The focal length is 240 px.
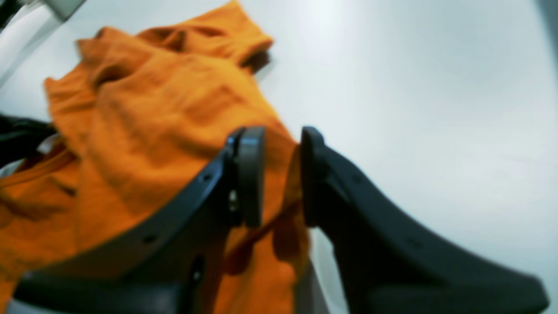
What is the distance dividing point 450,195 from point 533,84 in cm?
8.6

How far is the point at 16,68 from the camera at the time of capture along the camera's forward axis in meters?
0.44

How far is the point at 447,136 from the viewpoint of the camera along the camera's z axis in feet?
0.46

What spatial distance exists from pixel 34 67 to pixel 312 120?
0.53 meters

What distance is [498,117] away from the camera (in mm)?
135

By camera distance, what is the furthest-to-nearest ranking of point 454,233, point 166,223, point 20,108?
point 20,108 → point 454,233 → point 166,223

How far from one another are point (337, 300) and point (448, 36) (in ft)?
0.62

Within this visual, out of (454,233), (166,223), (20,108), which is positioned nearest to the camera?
(166,223)

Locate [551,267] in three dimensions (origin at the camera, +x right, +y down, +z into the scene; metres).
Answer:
(0.118, 0.048, 0.100)

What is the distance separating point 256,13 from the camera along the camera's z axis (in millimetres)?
260

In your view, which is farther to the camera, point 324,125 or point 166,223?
point 324,125

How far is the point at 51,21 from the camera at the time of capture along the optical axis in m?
0.51

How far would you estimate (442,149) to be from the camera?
0.14m

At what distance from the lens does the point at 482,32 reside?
163 mm

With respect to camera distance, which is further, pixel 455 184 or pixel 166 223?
pixel 455 184

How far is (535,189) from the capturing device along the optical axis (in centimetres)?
11.5

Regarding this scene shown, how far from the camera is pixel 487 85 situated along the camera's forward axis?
0.476 ft

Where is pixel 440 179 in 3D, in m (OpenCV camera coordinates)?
(0.088, 0.012, 0.130)

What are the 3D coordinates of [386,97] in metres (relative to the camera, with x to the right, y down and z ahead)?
(0.073, -0.041, 0.163)

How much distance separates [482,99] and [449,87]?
0.063ft

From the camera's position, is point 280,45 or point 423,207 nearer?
point 423,207

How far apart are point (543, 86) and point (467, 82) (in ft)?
0.12

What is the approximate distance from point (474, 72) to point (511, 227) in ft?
0.32
